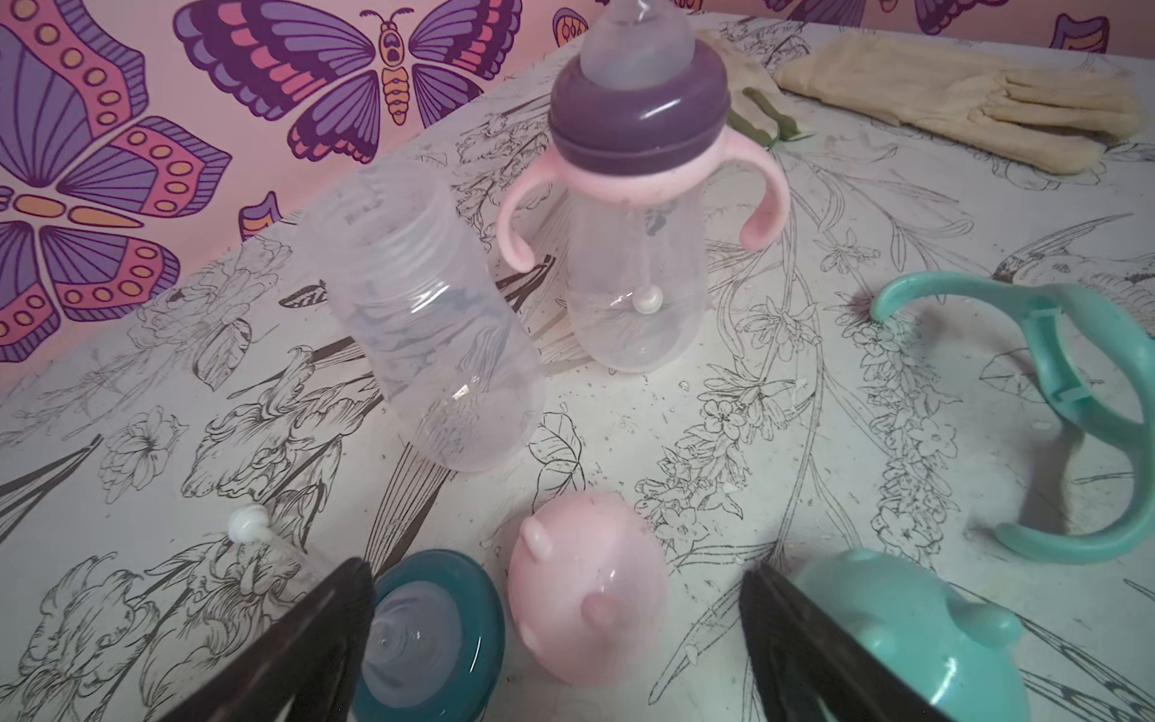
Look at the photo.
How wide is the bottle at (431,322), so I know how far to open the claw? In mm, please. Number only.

53

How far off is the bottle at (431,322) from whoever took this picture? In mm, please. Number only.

138

